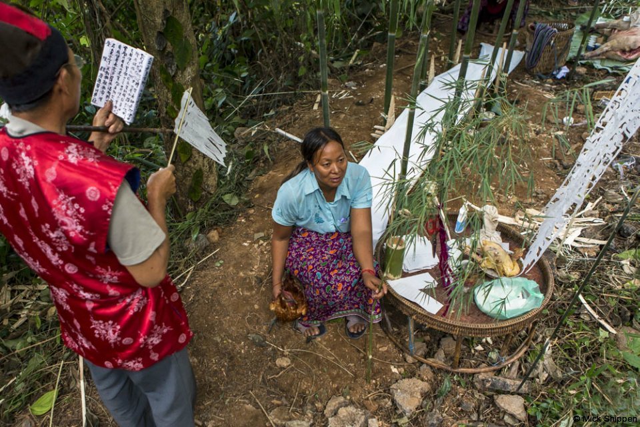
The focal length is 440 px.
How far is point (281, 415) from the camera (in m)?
2.131
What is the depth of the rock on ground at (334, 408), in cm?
215.8
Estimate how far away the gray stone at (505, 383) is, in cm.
218.9
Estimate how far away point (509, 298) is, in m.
2.080
